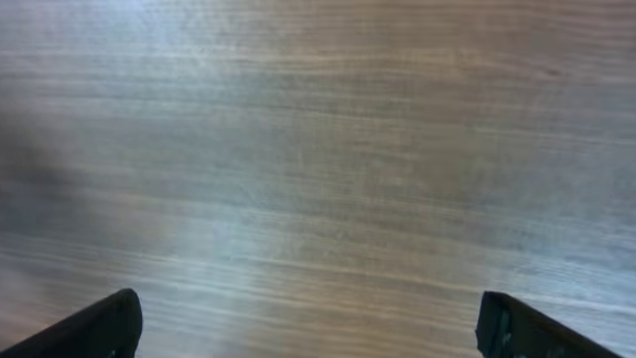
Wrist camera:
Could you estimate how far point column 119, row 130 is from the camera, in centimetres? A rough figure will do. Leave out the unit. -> 23
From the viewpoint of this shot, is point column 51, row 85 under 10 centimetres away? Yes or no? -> no
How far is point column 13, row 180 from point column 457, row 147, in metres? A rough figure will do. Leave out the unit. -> 0.31
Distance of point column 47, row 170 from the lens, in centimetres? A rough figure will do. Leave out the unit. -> 25
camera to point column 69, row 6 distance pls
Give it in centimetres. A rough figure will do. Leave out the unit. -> 20
